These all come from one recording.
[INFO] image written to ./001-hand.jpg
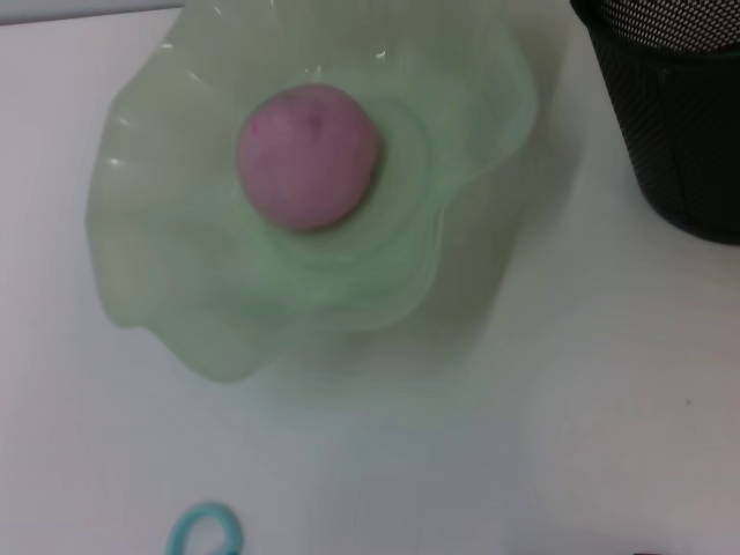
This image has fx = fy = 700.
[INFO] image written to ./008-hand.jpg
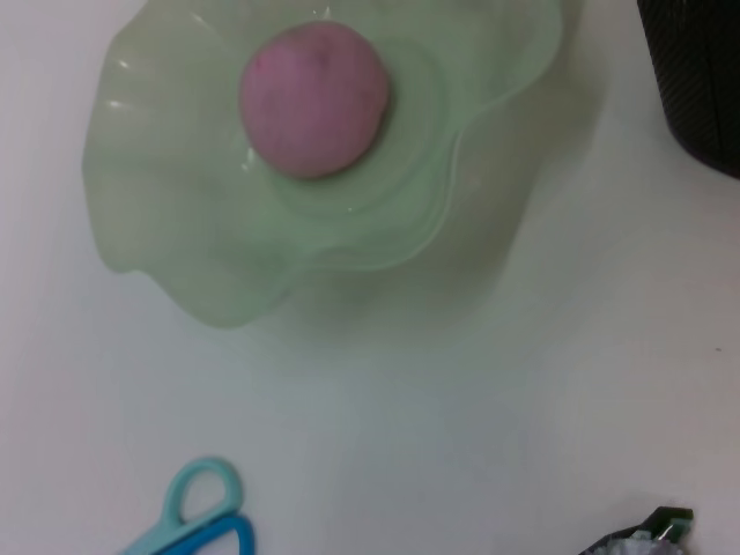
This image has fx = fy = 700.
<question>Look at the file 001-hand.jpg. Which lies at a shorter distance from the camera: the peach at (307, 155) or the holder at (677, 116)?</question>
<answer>The holder</answer>
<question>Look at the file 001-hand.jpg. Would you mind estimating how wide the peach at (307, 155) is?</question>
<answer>65 millimeters</answer>
